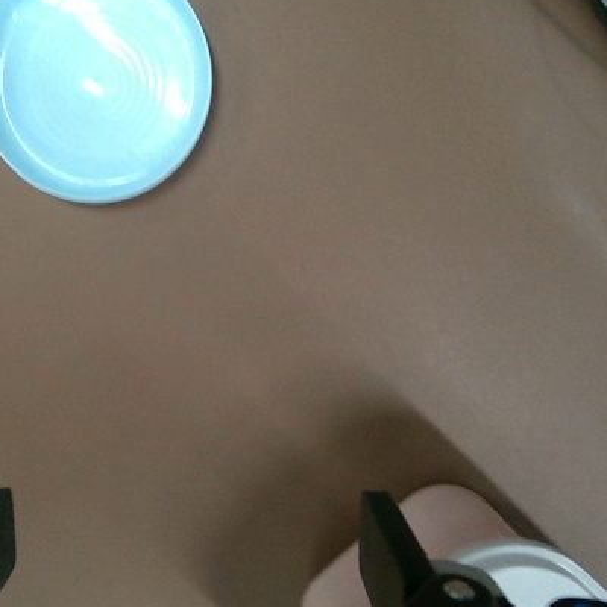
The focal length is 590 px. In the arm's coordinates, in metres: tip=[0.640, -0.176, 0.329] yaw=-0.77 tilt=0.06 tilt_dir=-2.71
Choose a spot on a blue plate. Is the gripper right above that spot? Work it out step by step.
Blue plate: at (93, 75)
Where the gripper would land: (219, 318)
Error right in the image: about -0.095 m
Error up in the image: about 0.197 m
Image right, in the arm's axes = (cos(yaw), sin(yaw)) = (cos(-0.77), sin(-0.77)) = (0.718, -0.696)
Image up, in the arm's axes = (-sin(yaw), cos(yaw)) = (0.696, 0.718)
Move = error right * image right + error up * image up = -0.095 * (0.718, -0.696) + 0.197 * (0.696, 0.718) = (0.069, 0.208) m
New position = tip + move = (0.640, -0.176) + (0.069, 0.208) = (0.709, 0.032) m
Length of the move = sqrt(0.069^2 + 0.208^2) = 0.219 m
Lined up (within 0.02 m)? 0.219 >= 0.02, so no
